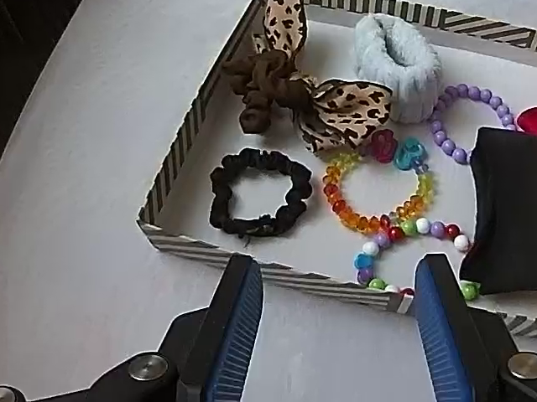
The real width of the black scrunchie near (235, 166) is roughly 6.2cm.
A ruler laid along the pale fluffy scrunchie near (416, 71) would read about 8.2cm.
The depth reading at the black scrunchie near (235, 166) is 32.7cm.
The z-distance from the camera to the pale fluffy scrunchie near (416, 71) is 32.7cm.
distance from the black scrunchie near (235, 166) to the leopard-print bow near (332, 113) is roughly 7.3cm
